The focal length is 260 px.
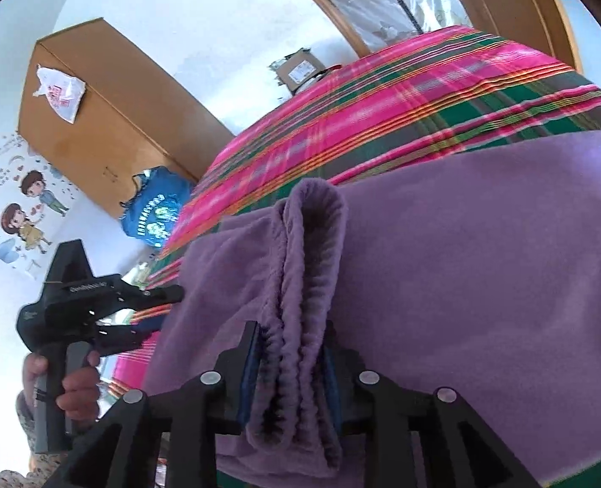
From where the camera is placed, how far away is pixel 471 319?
0.290ft

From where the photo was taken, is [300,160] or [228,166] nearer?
[300,160]

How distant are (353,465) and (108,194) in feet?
5.926

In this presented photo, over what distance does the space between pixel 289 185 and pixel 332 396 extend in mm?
255

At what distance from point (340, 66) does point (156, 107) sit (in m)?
0.992

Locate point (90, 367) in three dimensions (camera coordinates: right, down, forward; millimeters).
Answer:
(-190, 109, 158)

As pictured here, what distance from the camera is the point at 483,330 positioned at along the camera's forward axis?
8.3cm

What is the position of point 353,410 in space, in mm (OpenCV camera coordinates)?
(16, 49, 65)

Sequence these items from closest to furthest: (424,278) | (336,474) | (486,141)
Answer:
(336,474), (424,278), (486,141)

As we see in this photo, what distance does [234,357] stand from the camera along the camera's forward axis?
3.46 inches

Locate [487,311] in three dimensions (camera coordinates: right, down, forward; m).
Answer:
(0.079, 0.027, 0.086)

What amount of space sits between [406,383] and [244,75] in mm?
1620

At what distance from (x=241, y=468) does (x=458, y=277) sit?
0.477 feet

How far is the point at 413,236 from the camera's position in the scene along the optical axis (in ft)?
0.420

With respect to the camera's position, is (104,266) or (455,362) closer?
(455,362)

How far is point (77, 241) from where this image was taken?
0.202m

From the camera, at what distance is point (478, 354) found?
7.8 centimetres

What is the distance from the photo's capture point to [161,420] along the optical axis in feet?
0.187

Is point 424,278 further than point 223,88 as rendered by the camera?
No

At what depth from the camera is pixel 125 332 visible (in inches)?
8.90

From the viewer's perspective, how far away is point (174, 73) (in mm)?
1240

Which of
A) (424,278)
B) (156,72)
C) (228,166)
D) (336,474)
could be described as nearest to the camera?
(336,474)

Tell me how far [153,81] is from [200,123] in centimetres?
41.8
